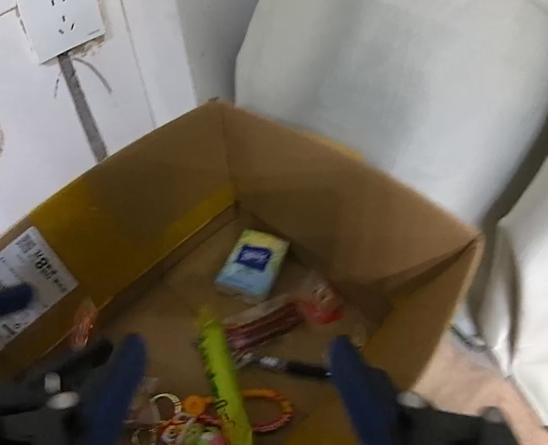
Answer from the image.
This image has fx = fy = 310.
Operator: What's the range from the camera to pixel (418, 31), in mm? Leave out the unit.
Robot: 121
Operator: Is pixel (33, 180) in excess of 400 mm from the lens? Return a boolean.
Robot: False
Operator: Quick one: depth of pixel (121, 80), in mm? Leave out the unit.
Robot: 305
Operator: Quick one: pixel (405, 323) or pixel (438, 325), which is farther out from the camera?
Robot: pixel (405, 323)
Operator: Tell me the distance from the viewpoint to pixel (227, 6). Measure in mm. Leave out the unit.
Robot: 229
